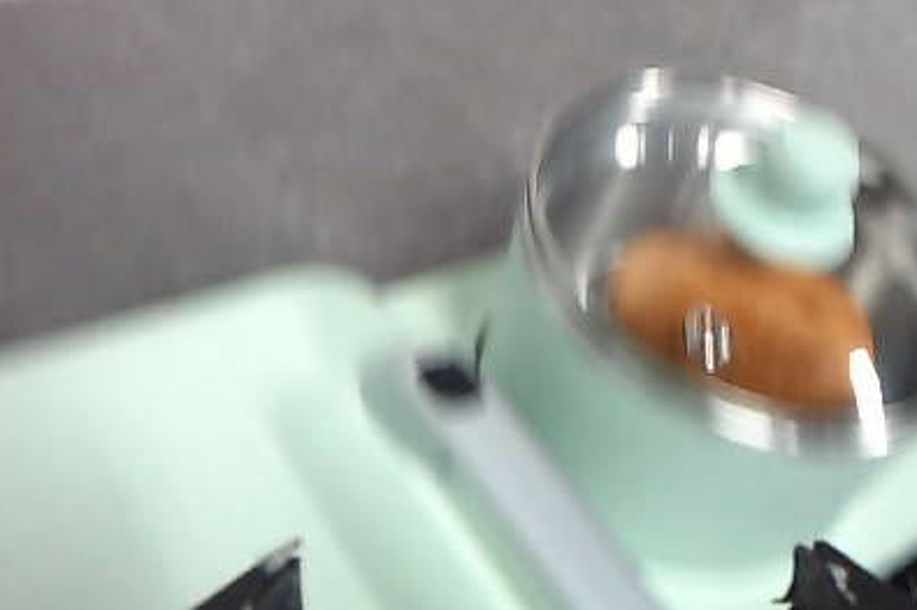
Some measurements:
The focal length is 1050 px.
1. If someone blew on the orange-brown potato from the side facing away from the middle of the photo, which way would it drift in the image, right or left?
left
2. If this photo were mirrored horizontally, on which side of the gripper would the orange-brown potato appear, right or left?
left
